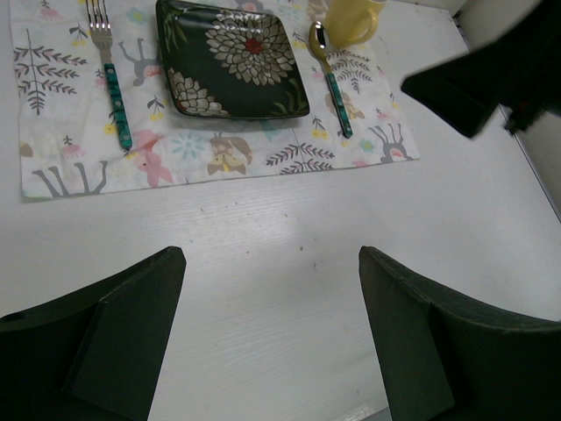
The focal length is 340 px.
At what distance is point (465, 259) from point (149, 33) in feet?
1.855

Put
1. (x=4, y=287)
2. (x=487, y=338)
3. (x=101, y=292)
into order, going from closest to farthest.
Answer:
(x=487, y=338)
(x=101, y=292)
(x=4, y=287)

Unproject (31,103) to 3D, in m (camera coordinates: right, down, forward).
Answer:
(-0.275, -0.122, 0.372)

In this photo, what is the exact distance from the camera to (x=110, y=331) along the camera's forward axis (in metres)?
0.087

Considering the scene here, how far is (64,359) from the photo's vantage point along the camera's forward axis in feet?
0.227

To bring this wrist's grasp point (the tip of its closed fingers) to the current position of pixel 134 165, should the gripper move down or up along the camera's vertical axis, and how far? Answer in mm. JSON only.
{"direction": "up", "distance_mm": 73}

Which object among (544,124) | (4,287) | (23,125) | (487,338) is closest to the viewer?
(487,338)

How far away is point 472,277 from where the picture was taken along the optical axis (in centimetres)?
52.6

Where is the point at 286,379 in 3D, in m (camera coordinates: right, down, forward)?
(0.003, 0.178, 0.370)

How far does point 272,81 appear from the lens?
504 millimetres

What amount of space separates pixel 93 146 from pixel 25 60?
0.129m

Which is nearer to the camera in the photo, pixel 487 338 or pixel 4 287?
pixel 487 338

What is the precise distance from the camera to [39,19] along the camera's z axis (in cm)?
41.0

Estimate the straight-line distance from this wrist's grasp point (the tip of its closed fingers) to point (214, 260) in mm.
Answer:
251

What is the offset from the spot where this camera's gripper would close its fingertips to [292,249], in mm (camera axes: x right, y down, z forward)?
(18, 26, 280)

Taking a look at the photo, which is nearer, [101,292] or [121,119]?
[101,292]

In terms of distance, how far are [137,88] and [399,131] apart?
1.349 ft

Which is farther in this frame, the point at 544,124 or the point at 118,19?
the point at 544,124

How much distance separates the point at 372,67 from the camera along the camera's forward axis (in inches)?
24.30

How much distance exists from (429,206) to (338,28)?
0.329m

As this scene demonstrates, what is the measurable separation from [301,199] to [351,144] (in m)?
0.139

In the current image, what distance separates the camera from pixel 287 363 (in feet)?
1.237

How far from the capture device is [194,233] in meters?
0.391

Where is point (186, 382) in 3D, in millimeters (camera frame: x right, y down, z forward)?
(-95, 164, 334)

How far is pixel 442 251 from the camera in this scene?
20.55 inches

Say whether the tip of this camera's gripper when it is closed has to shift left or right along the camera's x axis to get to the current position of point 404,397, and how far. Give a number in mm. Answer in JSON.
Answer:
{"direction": "right", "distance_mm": 40}

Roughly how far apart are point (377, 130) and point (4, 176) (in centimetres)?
49.6
